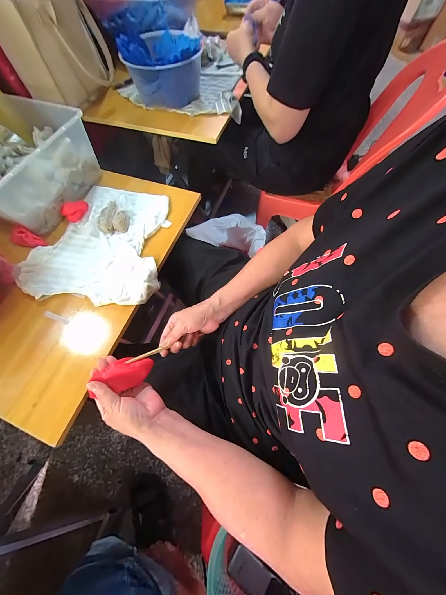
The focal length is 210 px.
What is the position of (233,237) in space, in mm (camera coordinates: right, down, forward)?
(45, -265, 921)

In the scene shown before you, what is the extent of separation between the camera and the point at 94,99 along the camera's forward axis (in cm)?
64.8

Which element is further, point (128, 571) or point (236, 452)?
point (128, 571)

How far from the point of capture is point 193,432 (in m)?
0.315

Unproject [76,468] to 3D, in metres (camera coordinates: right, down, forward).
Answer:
(-0.521, 0.609, 0.739)

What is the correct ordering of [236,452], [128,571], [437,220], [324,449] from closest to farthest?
[437,220]
[324,449]
[236,452]
[128,571]

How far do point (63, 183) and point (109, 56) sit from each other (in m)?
0.480

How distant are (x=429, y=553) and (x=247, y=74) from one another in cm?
82.0

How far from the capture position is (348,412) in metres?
0.169

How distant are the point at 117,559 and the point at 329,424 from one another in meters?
0.533

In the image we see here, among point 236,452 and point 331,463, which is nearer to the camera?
point 331,463

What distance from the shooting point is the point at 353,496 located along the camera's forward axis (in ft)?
0.512

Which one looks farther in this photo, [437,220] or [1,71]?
[1,71]

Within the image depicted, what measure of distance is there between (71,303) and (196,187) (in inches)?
31.63

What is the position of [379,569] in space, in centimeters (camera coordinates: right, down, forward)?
(10.1, 17.6, 13.4)

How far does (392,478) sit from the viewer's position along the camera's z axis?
5.47 inches

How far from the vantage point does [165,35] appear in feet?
1.952

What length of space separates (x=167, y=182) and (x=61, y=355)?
43.61 inches

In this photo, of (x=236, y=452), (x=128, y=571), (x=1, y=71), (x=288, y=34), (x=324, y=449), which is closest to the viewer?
(x=324, y=449)

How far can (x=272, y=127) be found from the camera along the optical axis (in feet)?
1.688

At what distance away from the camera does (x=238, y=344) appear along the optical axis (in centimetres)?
33.9

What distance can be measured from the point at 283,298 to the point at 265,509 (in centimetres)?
25.1

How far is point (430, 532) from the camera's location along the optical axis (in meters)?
0.118
